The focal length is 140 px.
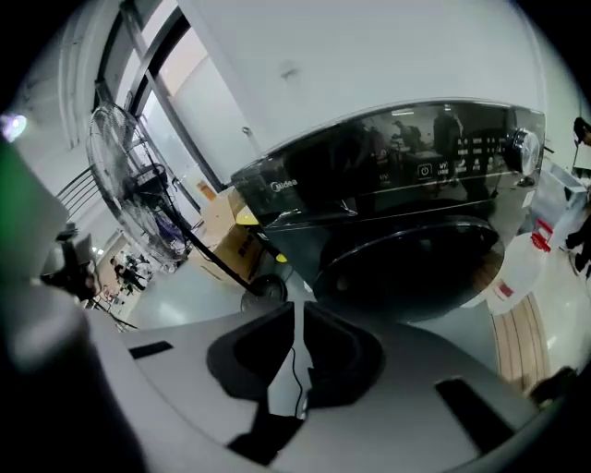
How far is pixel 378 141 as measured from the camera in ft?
0.40

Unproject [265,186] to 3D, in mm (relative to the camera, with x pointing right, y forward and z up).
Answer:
(-51, 213, 78)

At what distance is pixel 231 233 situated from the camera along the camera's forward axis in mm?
1064

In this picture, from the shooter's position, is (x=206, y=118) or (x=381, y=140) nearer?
(x=381, y=140)

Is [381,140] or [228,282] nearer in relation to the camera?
[381,140]

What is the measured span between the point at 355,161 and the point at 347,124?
1.66 inches

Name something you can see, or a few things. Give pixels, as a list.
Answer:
- control panel [463,152]

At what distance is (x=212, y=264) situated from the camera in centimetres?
102.8

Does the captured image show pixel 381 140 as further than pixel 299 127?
No

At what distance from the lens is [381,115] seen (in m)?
0.10

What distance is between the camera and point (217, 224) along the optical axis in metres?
1.19

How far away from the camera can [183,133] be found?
3.498 ft

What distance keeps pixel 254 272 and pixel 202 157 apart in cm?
142.0

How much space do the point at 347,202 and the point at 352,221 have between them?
1.33 inches

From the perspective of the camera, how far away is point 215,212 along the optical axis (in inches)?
47.26

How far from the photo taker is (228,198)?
109.6 cm

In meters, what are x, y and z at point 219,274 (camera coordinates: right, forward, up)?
(-0.719, 1.165, -0.365)

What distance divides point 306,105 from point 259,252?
122.1 centimetres
